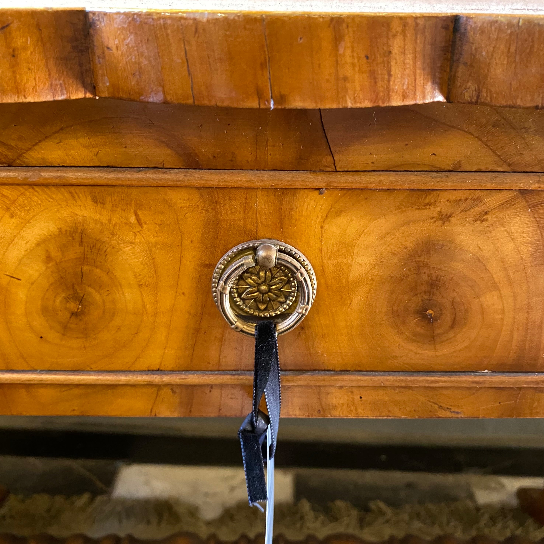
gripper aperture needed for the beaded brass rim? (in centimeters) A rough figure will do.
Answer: 5
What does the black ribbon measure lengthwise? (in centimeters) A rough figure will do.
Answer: 9
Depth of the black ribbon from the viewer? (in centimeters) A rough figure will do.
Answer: 35
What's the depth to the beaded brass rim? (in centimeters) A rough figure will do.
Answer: 35
